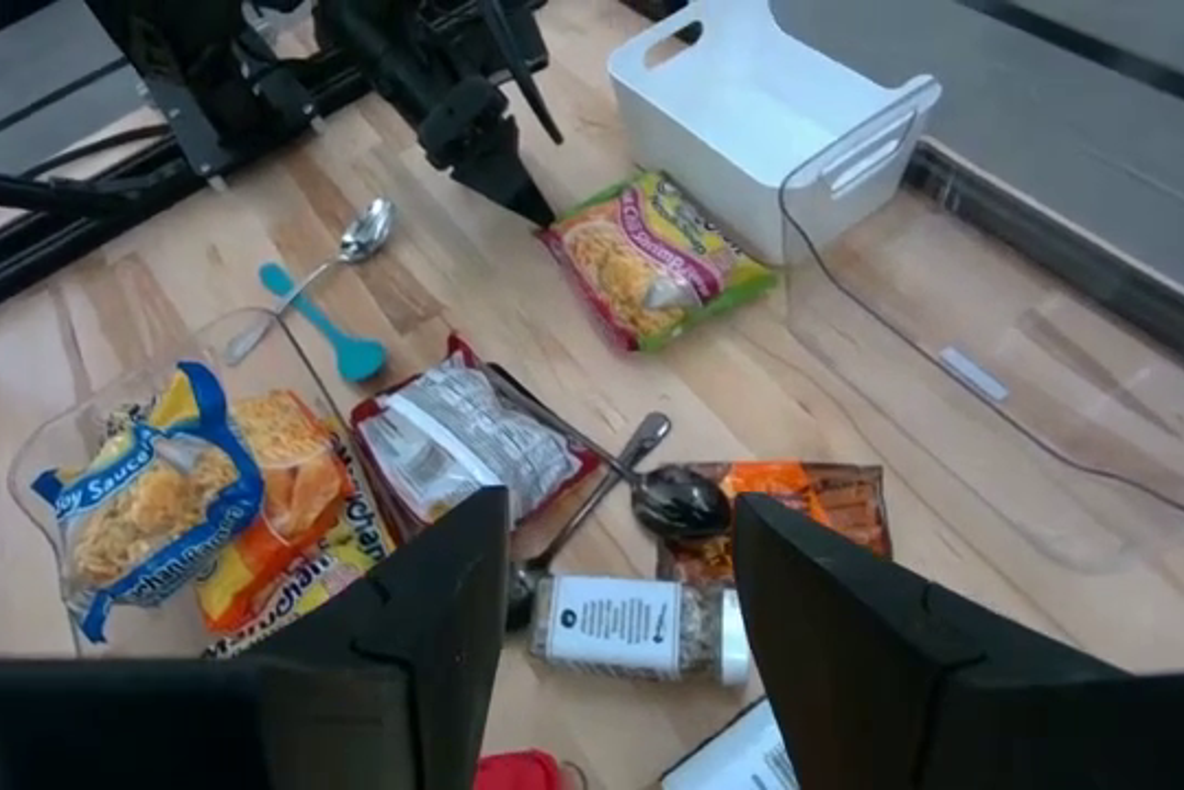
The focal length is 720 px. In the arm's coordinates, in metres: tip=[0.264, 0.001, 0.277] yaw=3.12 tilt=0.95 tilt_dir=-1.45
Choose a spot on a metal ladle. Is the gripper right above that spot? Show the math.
Metal ladle: at (672, 503)
Where the gripper would land: (696, 744)
Gap right in the picture ≈ -0.001 m
Gap up in the picture ≈ 0.123 m
Picture right, in the arm's axes = (cos(yaw), sin(yaw)) = (cos(3.12), sin(3.12)) = (-1.000, 0.022)
Picture up, in the arm's axes = (-sin(yaw), cos(yaw)) = (-0.022, -1.000)
Move = gap right × picture right + gap up × picture up = -0.001 × (-1.000, 0.022) + 0.123 × (-0.022, -1.000) = (-0.002, -0.123) m
Target = tip + move = (0.264, 0.001) + (-0.002, -0.123) = (0.262, -0.122) m
Distance to move = √((-0.002)² + (-0.123)²) = 0.123 m
Lined up (within 0.02 m)? 0.123 ≥ 0.02, so no
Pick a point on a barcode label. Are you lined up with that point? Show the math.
Barcode label: at (610, 626)
Where the gripper would land: (696, 744)
Gap right in the picture ≈ -0.035 m
Gap up in the picture ≈ 0.052 m
Picture right, in the arm's axes = (cos(yaw), sin(yaw)) = (cos(3.12), sin(3.12)) = (-1.000, 0.022)
Picture up, in the arm's axes = (-sin(yaw), cos(yaw)) = (-0.022, -1.000)
Move = gap right × picture right + gap up × picture up = -0.035 × (-1.000, 0.022) + 0.052 × (-0.022, -1.000) = (0.034, -0.053) m
Target = tip + move = (0.264, 0.001) + (0.034, -0.053) = (0.298, -0.052) m
Distance to move = √(0.034² + (-0.053)²) = 0.063 m
Lined up (within 0.02 m)? 0.063 ≥ 0.02, so no
